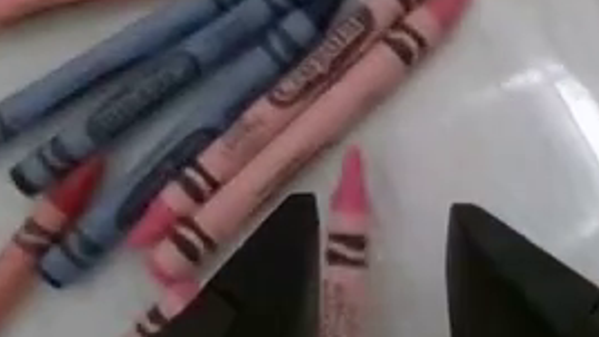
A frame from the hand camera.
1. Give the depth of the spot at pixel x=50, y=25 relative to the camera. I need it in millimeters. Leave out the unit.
175
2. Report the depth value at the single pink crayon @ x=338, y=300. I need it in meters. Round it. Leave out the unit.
0.14
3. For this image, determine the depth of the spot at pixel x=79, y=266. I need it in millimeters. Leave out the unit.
159
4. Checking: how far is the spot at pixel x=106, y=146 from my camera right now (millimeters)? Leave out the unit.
165
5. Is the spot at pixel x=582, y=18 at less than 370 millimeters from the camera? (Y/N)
Y.
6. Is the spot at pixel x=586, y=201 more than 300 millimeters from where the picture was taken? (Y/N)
N.
